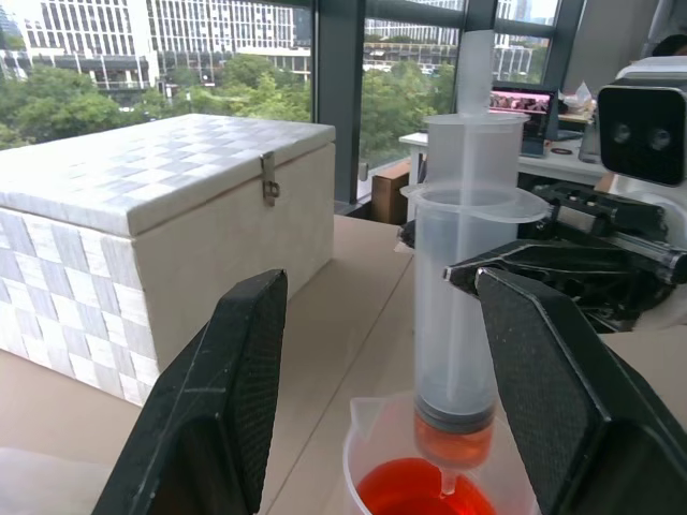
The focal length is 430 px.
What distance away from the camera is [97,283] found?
0.941 ft

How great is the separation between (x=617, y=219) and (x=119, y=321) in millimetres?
300

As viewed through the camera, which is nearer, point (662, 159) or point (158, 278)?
point (662, 159)

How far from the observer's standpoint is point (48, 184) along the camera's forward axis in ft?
0.97

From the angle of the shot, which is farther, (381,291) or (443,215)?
(381,291)

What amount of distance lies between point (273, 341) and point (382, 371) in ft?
1.07

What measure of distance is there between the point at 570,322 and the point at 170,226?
10.73 inches

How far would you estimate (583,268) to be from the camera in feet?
0.46

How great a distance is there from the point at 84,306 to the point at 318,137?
28.0 centimetres

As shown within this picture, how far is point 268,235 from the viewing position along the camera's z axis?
0.42 metres

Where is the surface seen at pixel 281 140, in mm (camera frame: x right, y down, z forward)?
(-65, -119, 436)

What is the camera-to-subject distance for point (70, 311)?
1.024 feet

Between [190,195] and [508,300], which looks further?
[190,195]

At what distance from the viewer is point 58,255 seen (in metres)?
0.29

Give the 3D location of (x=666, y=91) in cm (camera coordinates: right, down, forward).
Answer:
(11.7, -6.0, 15.3)

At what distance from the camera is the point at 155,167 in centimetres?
34.7

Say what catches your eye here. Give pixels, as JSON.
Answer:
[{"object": "barrel", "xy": [454, 438]}]

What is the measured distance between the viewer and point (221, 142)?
0.43 m
